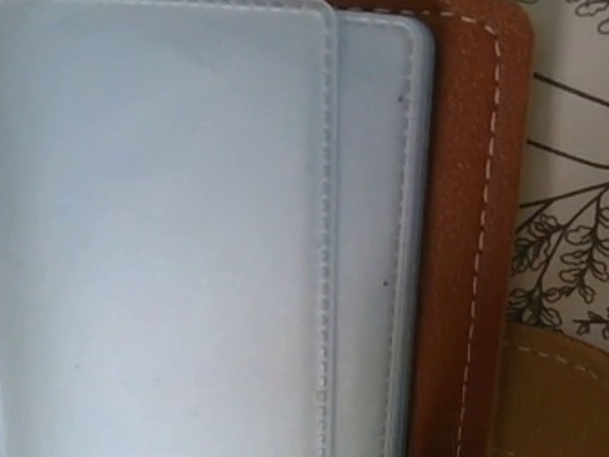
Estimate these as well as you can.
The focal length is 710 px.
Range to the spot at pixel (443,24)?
The depth is 8.1 centimeters.
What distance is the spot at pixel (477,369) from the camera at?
Close to 8.8 centimeters.
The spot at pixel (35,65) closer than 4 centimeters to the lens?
nope
